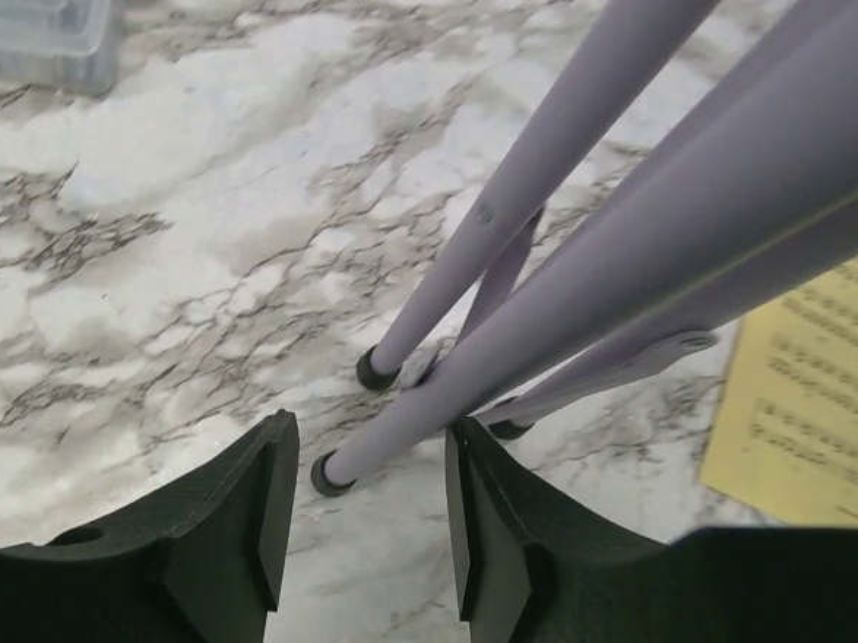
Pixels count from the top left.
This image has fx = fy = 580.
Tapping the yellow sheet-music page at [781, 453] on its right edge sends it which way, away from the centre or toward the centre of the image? toward the centre
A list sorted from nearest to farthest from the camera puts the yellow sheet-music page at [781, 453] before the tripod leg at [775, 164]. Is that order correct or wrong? wrong
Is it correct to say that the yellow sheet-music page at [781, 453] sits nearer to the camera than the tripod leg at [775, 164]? no
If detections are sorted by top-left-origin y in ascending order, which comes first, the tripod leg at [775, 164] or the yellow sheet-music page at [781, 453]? the tripod leg
